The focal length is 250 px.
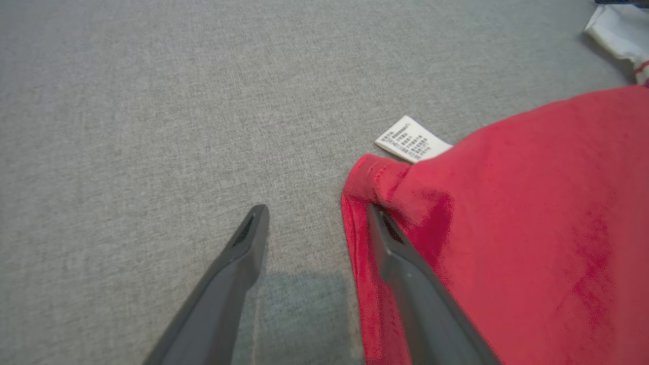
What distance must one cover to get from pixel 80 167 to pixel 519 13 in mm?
304

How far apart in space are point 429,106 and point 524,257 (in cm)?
8.6

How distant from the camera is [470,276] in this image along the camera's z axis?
9.7 centimetres

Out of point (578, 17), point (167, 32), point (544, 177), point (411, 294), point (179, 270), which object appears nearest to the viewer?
point (411, 294)

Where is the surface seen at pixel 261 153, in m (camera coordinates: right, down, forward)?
(-0.030, -0.019, 0.117)

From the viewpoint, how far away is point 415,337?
0.206ft

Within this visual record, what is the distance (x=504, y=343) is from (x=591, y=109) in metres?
0.148

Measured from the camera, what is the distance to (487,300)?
0.095 meters

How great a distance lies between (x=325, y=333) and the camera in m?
0.090

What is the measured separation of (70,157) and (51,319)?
7.0 centimetres

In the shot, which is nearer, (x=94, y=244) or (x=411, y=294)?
(x=411, y=294)

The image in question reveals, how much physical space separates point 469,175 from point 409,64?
8.0 cm

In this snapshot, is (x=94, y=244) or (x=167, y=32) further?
(x=167, y=32)

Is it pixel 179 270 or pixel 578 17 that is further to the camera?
pixel 578 17

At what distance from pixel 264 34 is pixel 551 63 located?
0.633 feet

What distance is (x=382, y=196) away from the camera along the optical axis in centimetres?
9.9

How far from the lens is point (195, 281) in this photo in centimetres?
9.3

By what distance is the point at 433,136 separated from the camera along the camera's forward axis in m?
0.125

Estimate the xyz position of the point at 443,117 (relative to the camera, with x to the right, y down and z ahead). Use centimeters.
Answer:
(6.4, -4.0, 13.3)

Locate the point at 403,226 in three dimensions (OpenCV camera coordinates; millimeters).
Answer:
(32, 14, 101)

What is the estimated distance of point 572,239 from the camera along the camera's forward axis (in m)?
0.107

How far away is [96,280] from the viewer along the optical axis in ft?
0.299

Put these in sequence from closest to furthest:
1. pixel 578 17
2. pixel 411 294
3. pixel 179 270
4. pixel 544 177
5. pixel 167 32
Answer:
pixel 411 294, pixel 179 270, pixel 544 177, pixel 167 32, pixel 578 17
